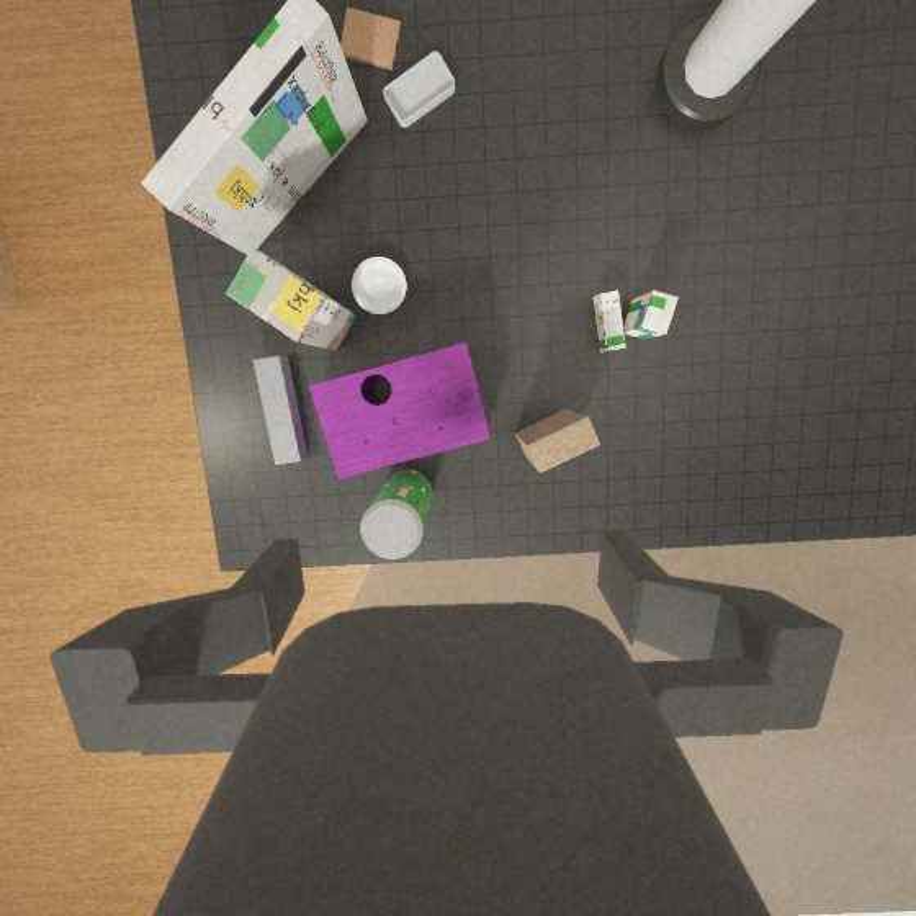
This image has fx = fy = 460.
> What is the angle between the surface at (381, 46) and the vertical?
90 deg
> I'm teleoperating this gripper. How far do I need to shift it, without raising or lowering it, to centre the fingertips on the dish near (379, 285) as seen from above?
164 mm
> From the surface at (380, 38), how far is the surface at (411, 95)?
54 mm
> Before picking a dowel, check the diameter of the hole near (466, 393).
14 mm
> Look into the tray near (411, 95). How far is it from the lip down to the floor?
8 mm
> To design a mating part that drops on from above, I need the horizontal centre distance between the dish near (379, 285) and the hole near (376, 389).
104 mm
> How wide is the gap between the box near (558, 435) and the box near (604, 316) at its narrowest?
69 mm
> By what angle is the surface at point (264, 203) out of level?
90 deg
